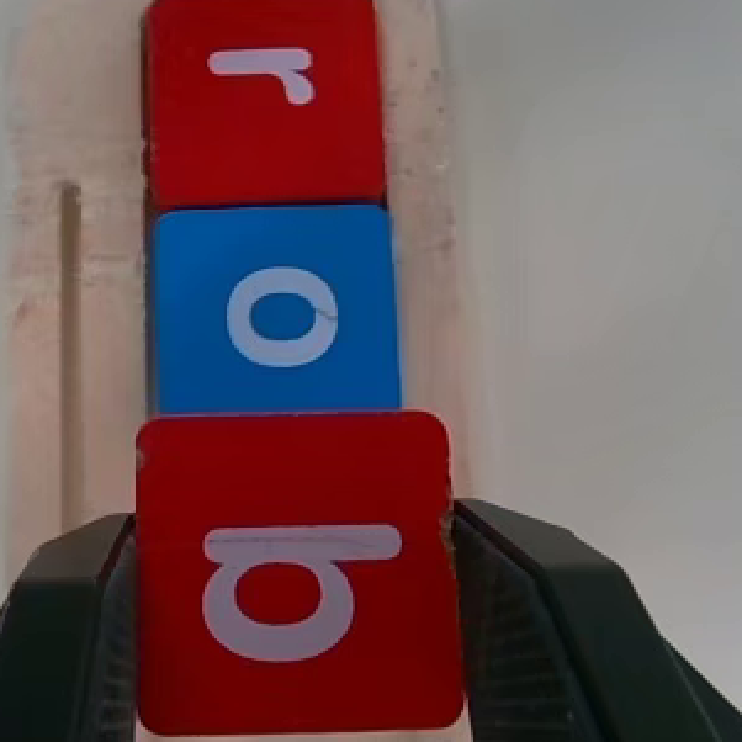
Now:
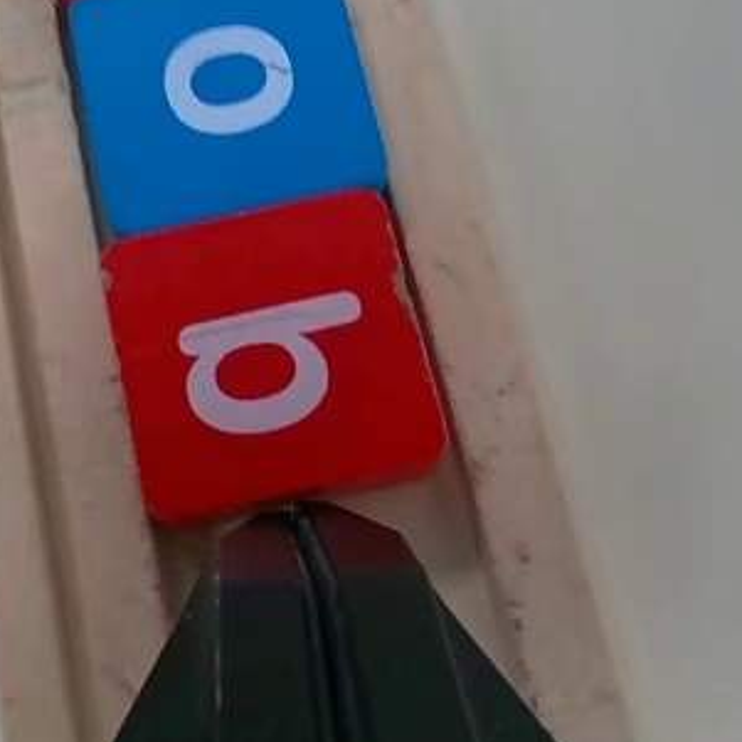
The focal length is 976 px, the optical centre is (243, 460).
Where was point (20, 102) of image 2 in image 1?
[101, 275]
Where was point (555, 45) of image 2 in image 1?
[565, 289]
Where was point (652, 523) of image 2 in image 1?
hidden
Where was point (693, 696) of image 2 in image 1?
out of view
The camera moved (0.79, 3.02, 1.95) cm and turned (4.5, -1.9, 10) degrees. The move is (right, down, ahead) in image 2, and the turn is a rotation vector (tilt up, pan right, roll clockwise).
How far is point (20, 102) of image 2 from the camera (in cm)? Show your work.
Match in image 1: (101, 275)
Lens distortion: small
Corrected for the turn = (101, 275) rotated by (-4.5, 1.9, -10) degrees = (112, 378)
Parallax in y = 378 - 102 = 276 px
Pixels from centre = 378 - 460 = -82 px
Depth = (focal length * move down - pixels from centre * move ahead) / parallax = (976 * 3.02 - (-82) * 1.95) / 276 = (2947.52 - (-159.9)) / 276 = 3107.42 / 276 = 11.3 cm
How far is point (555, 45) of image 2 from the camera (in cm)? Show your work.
Match in image 1: (565, 289)
Lens distortion: small
Corrected for the turn = (565, 289) rotated by (-4.5, 1.9, -10) degrees = (569, 310)
Parallax in y = 310 - 45 = 265 px
Pixels from centre = 310 - 460 = -150 px
Depth = (focal length * move down - pixels from centre * move ahead) / parallax = (976 * 3.02 - (-150) * 1.95) / 265 = (2947.52 - (-292.5)) / 265 = 3240.02 / 265 = 12.2 cm
